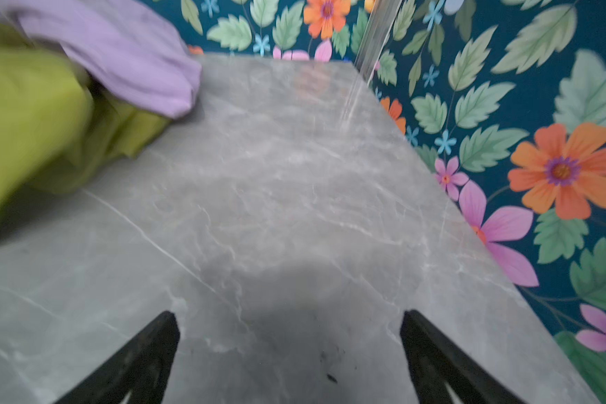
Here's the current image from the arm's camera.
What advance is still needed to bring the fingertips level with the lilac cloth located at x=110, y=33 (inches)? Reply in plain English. Only counting the approach direction, the lilac cloth located at x=110, y=33 is forward of the fingertip plane by 6.9 in.
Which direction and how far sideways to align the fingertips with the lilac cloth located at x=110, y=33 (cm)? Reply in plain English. Taken left-right from the claw, the lilac cloth located at x=110, y=33 is located 15.0 cm left.
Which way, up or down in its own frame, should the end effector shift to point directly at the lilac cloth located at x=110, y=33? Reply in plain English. To aim directly at the lilac cloth located at x=110, y=33, the end effector must shift, in its own frame, up.
